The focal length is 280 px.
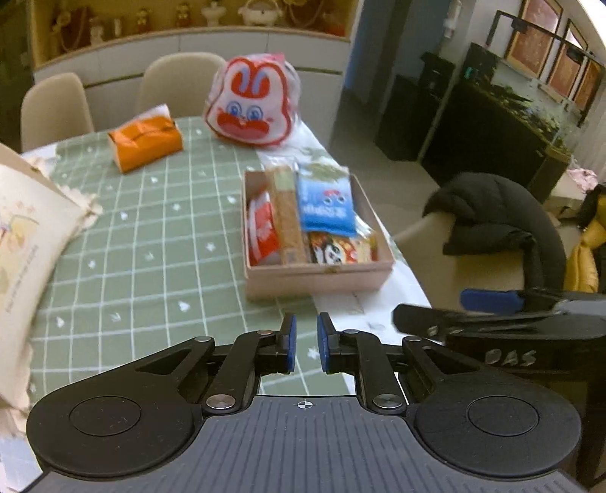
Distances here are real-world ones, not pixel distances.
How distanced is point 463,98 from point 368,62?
153.7cm

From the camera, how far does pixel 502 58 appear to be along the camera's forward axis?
1.507 m

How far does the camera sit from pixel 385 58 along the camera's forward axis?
2511 mm

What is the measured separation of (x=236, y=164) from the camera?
55.8cm

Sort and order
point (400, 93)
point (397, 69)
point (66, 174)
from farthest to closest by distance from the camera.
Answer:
point (397, 69)
point (400, 93)
point (66, 174)

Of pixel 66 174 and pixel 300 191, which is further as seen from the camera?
pixel 66 174

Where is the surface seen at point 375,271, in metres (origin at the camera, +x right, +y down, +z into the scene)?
(0.096, 0.028, 0.374)

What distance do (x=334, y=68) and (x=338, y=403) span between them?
1557 millimetres

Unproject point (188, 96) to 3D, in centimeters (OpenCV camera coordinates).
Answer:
(-45.7, -60.7, 93.6)

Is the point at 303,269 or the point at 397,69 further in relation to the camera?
the point at 397,69

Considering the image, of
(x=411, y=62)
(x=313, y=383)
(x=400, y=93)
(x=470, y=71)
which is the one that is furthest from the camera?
(x=411, y=62)

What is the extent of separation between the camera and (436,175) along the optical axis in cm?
219.8

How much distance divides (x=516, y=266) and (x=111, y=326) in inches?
29.81

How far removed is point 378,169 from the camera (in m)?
2.122

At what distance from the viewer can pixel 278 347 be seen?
0.323 feet

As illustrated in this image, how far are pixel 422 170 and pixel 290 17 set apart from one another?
5.479 ft

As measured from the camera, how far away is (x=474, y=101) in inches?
62.99

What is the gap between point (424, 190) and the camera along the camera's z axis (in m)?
2.068

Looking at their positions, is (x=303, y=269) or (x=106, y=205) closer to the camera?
(x=303, y=269)

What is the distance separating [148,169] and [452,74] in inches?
88.29

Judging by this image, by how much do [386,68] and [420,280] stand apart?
2.821m

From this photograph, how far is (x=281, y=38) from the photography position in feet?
3.522

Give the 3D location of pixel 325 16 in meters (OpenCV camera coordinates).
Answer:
(0.120, -1.280, 1.157)
